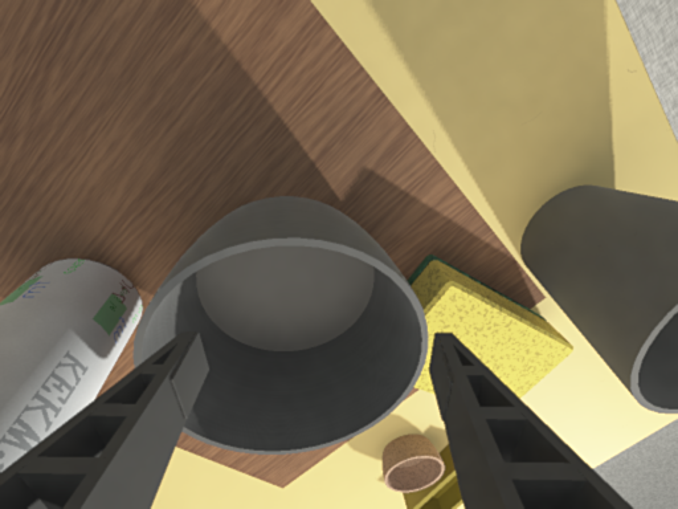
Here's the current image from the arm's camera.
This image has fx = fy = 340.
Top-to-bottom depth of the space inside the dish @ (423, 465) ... 0.7 inches
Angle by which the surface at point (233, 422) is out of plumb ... 3 deg
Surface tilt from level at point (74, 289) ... 90 deg
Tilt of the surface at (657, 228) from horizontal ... 82 deg
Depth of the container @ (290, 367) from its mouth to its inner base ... 2.4 inches
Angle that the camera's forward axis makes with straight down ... 30 deg
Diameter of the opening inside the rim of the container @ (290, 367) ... 4.5 inches
